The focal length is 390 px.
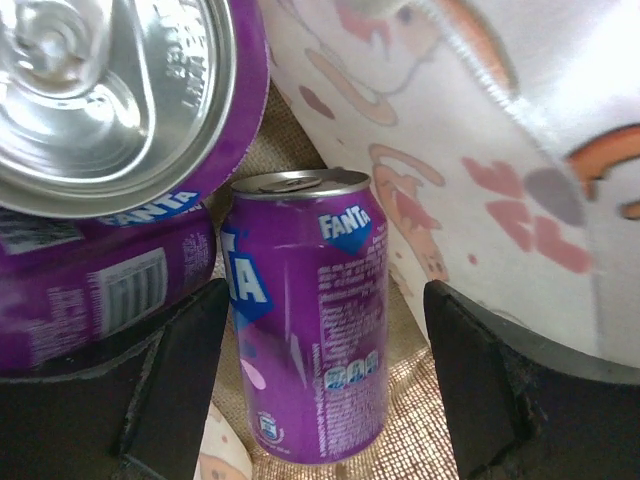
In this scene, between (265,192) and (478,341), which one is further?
(265,192)

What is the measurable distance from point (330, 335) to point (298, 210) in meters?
0.043

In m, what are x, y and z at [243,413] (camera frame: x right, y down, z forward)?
(-0.044, 0.093, 0.208)

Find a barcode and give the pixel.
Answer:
[134, 288]

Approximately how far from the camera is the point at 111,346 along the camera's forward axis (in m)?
0.086

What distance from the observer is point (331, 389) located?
5.35 inches

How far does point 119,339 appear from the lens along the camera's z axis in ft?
0.295

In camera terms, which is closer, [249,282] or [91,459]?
[91,459]

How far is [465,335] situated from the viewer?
104mm

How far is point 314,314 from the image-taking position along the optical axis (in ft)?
0.412

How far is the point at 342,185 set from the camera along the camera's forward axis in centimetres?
12.6

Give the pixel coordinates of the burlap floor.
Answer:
(440,431)

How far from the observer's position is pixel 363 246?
0.410ft

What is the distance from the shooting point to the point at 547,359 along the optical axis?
75 millimetres

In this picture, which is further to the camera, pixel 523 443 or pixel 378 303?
pixel 378 303

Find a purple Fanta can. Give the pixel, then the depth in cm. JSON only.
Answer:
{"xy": [311, 331], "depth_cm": 12.8}

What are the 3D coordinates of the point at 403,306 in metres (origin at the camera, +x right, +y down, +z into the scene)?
(0.041, 0.035, 0.206)

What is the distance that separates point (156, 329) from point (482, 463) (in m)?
0.086

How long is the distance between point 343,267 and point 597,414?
77 mm

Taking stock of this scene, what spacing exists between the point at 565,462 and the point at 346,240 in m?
0.076
